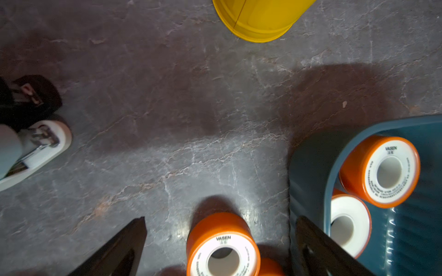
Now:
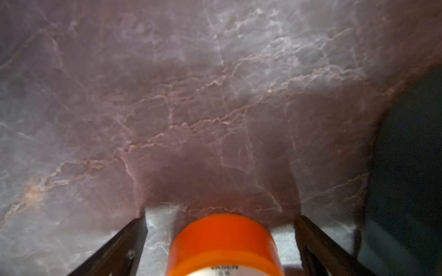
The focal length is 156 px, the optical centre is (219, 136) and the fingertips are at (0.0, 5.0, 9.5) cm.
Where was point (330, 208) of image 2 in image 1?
[277, 205]
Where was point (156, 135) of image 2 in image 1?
[184, 168]
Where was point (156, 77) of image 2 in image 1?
[187, 138]
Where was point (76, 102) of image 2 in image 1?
[141, 151]
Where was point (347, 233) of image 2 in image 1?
[287, 219]
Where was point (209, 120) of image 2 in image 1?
[213, 159]
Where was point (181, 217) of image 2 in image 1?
[195, 216]
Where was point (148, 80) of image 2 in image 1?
[182, 140]
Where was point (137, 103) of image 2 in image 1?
[176, 151]
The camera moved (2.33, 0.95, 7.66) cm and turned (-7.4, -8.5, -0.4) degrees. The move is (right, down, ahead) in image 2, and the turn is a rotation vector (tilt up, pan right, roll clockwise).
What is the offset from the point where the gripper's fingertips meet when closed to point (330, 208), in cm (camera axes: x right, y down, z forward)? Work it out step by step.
Match in image 1: (277, 205)
Lens distortion: small
Corrected for the turn = (277, 205) rotated by (7.4, 8.5, 0.4) degrees = (301, 186)
Disparity in x = 301 - 330 = -29 px
Pixels from centre = 301 - 219 = 82 px
Depth = (focal length × move right - pixels from centre × move ahead) / disparity = (156 × 2.33 - 82 × 7.66) / (-29) = (363.48 - 628.12) / (-29) = -264.64 / (-29) = 9.1 cm
Right of the camera ≈ 6.6 cm
Down from the camera ≈ 3.9 cm
From the fingertips = (right, down, depth) - fingertips = (6.6, 3.9, 9.1) - (0.0, 5.0, 9.5) = (6.6, -1.1, -0.4) cm
Between the fingers? no
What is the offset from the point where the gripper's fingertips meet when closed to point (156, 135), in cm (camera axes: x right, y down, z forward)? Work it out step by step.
Match in image 1: (184, 168)
Lens distortion: small
Corrected for the turn = (184, 168) rotated by (7.4, 8.5, 0.4) degrees = (208, 147)
Disparity in x = 208 - 156 = 52 px
Pixels from centre = 208 - 219 = -11 px
Depth = (focal length × move right - pixels from centre × move ahead) / disparity = (156 × 2.33 - (-11) × 7.66) / 52 = (363.48 - (-84.26)) / 52 = 447.74 / 52 = 8.6 cm
Right of the camera = (x - centre x) × depth / focal length = (156 - 219) × 8.6 / 156 = -3.5 cm
Down from the camera = (y - centre y) × depth / focal length = (135 - 136) × 8.6 / 156 = -0.1 cm
From the fingertips = (right, down, depth) - fingertips = (-3.5, -0.1, 8.6) - (0.0, 5.0, 9.5) = (-3.5, -5.1, -0.9) cm
Between the fingers? no
